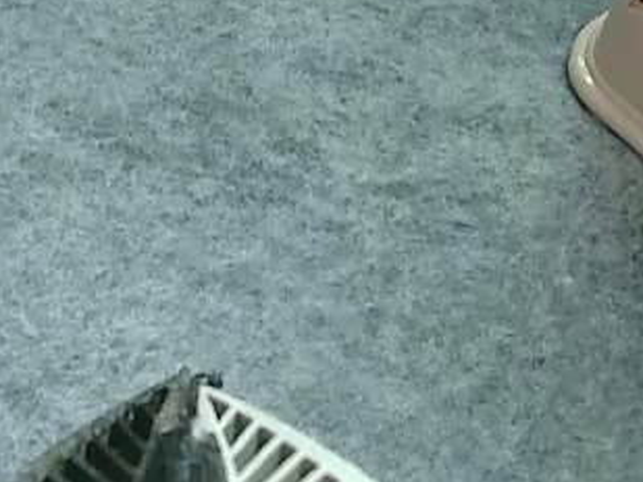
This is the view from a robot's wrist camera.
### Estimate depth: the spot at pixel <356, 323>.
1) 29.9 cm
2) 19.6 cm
2

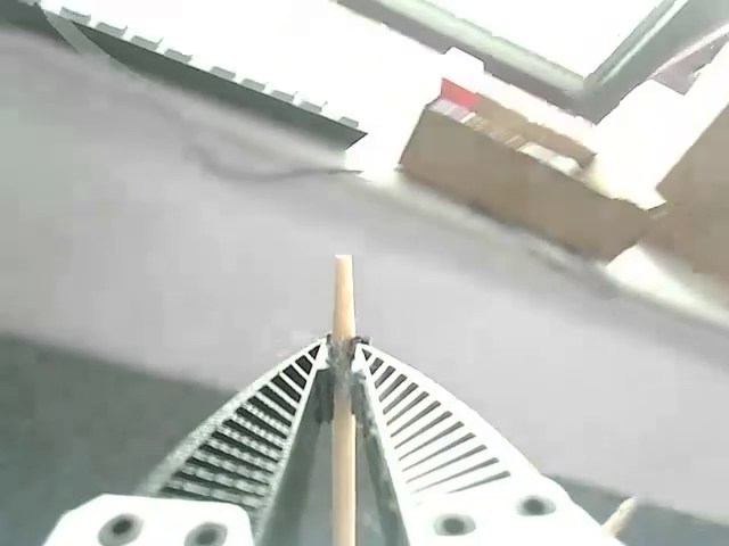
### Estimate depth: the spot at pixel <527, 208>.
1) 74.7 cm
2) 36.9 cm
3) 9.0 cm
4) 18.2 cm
2

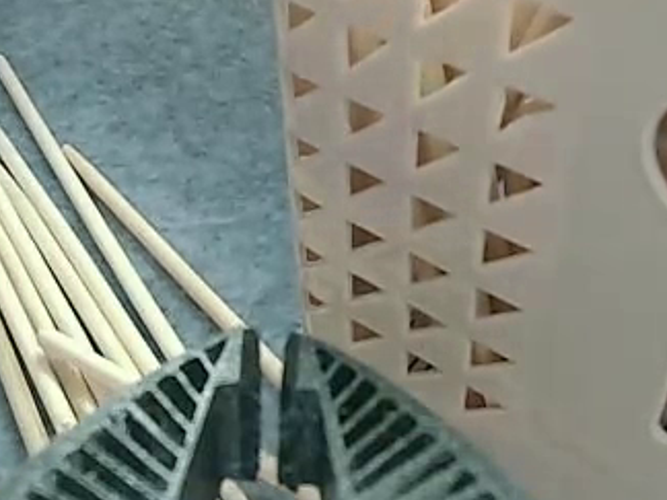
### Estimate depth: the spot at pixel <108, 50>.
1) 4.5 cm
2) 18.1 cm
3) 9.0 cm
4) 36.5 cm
4

